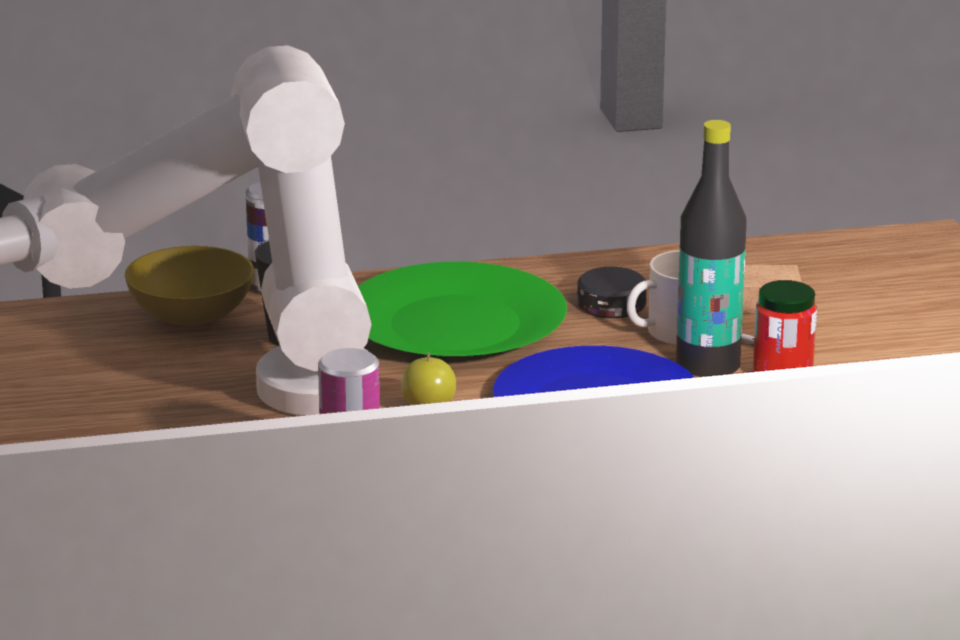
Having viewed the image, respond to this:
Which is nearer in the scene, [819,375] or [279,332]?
[819,375]

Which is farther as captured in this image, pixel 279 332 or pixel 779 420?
pixel 279 332

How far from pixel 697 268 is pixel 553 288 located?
273mm

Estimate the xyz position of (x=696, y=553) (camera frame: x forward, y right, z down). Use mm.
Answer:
(2786, 215, 231)

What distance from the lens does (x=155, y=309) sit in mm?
3362

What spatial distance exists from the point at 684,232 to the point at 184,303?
23.77 inches

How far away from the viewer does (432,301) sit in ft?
11.342

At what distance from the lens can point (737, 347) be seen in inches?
129.10

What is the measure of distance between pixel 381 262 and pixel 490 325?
1.866 metres

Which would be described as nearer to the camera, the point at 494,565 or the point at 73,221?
the point at 494,565

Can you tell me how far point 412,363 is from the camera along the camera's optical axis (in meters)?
3.189

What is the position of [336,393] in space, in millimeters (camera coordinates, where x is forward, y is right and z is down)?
(3026, -154, 79)

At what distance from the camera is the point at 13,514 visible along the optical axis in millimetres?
2611

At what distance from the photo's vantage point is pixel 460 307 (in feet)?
11.290

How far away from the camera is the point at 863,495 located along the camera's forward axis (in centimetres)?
279.9

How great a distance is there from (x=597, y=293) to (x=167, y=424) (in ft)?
1.872

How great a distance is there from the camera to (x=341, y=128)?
10.014 feet
